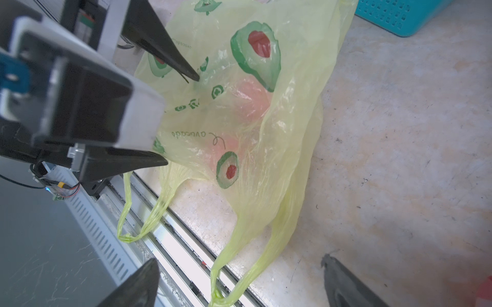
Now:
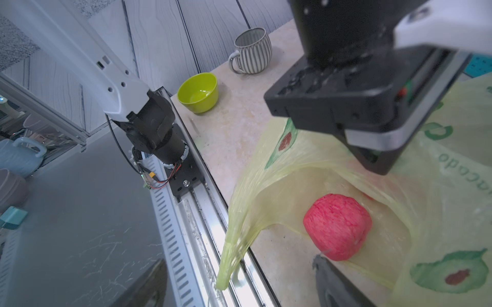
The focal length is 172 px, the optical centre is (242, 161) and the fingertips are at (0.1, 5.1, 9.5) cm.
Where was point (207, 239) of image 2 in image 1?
[134, 220]
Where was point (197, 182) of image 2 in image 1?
[112, 174]
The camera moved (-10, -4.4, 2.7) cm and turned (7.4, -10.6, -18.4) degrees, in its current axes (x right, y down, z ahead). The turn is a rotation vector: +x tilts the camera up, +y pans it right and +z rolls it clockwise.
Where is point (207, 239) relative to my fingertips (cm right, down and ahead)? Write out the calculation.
Same point in image 1: (134, 220)
Lens distortion: small
With the camera's turn undone = (134, 220) rotated by (-7.4, 10.6, 18.4) degrees = (156, 208)
Disparity in x = 156 - 207 = -51 px
Pixels from centre = 156 - 242 = -86 px
Depth = (focal length * move right - pixels from centre * move ahead) / disparity = (172 * (-10) - (-86) * 2.7) / (-51) = (-1720 - (-232.2)) / (-51) = -1487.8 / (-51) = 29.2 cm
Right of the camera: about -5.9 cm
Down from the camera: about 12.3 cm
Offset = (right, down, depth) - fingertips = (-5.9, 12.3, 29.2) - (0.1, 5.1, 9.5) = (-6.0, 7.2, 19.7) cm
Would the fingertips close on that exact spot? no
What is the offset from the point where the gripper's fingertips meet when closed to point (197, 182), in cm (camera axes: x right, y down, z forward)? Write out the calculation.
Same point in image 1: (112, 174)
Lens distortion: small
With the camera's turn undone = (112, 174) rotated by (-7.4, 10.6, 18.4) degrees = (155, 161)
Disparity in x = 155 - 197 = -42 px
Pixels from centre = 155 - 242 = -87 px
Depth = (focal length * move right - pixels from centre * move ahead) / disparity = (172 * (-10) - (-87) * 2.7) / (-42) = (-1720 - (-234.9)) / (-42) = -1485.1 / (-42) = 35.4 cm
Right of the camera: about -9.4 cm
Down from the camera: about 4.0 cm
Offset = (right, down, depth) - fingertips = (-9.4, 4.0, 35.4) - (0.1, 5.1, 9.5) = (-9.5, -1.1, 25.9) cm
Would the fingertips close on that exact spot? no
